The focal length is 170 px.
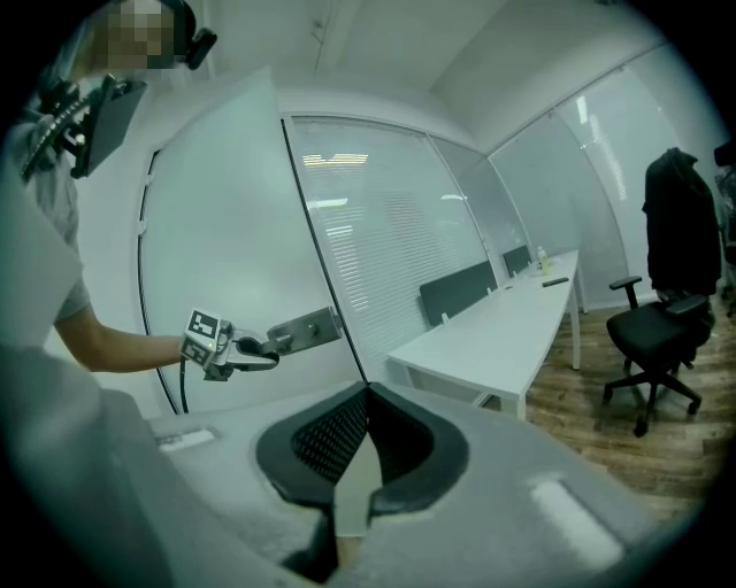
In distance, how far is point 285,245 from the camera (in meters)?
0.707

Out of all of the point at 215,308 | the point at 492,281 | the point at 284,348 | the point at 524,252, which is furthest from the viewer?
the point at 524,252

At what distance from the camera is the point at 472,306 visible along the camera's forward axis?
1.029m

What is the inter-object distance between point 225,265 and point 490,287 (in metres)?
1.584

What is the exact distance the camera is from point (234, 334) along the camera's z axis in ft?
0.997

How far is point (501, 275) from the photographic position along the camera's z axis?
127.8 cm

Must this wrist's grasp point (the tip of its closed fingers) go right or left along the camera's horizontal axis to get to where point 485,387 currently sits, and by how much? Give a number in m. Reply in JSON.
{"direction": "right", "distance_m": 0.269}

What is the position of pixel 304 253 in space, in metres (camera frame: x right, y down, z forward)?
(-0.306, -0.184, 0.736)

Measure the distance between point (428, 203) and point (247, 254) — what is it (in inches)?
43.68

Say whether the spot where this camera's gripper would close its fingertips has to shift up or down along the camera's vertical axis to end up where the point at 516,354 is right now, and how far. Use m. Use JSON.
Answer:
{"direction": "down", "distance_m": 0.112}

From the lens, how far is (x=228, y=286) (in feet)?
1.942

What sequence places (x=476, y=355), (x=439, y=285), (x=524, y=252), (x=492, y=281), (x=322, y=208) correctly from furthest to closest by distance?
1. (x=524, y=252)
2. (x=492, y=281)
3. (x=439, y=285)
4. (x=322, y=208)
5. (x=476, y=355)

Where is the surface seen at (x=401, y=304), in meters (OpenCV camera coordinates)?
(0.152, 0.055, 0.890)

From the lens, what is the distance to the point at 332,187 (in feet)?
2.721

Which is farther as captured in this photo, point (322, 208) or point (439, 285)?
point (439, 285)

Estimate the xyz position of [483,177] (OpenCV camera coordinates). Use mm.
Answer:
(1229, -1297, 1514)

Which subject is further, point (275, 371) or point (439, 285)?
point (439, 285)

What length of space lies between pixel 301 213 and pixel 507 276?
5.453ft

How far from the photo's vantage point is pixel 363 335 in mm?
783

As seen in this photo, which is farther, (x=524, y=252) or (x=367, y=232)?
(x=524, y=252)

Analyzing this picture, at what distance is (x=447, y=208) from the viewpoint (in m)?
1.152

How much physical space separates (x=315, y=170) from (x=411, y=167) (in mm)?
701

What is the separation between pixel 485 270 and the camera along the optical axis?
1.145m

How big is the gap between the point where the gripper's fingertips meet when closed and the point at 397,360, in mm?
656

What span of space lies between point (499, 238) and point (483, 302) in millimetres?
840

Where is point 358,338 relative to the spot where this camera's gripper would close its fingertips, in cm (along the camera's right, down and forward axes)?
(-5.7, 14.4, 65.5)

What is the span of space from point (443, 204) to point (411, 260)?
1.910ft
